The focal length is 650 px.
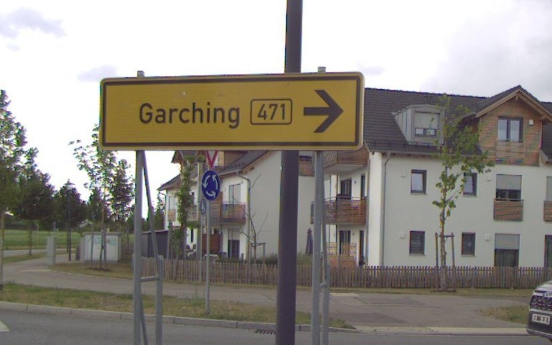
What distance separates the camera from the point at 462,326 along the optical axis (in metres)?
11.8

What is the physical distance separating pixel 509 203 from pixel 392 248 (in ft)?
21.8

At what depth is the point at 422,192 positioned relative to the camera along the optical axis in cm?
3171

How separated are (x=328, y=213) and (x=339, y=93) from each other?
30045mm

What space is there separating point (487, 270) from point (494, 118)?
8.49 meters

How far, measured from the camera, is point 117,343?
8.73 metres

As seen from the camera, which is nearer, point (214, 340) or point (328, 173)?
point (214, 340)

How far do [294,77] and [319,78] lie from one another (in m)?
0.16

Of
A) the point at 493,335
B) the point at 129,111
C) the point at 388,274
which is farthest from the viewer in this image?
the point at 388,274

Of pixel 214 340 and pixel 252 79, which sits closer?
pixel 252 79

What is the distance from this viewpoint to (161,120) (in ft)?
14.0

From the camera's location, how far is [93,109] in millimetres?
4177

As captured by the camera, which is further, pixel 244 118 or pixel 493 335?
pixel 493 335

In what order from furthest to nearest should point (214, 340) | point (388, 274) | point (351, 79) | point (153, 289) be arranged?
point (388, 274)
point (153, 289)
point (214, 340)
point (351, 79)

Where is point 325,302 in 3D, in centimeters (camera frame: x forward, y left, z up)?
(1625, -126, -317)

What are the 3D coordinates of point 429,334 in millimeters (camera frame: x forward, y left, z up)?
(10574, -2563, -2609)

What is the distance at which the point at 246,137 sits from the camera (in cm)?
413

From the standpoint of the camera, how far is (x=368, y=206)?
107ft

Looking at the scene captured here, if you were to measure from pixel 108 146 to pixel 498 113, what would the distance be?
1227 inches

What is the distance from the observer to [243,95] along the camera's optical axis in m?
4.15

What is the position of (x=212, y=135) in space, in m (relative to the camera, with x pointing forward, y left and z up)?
(4.16, 0.40, 0.22)

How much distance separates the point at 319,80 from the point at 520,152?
102 ft

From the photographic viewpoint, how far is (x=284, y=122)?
13.3 ft
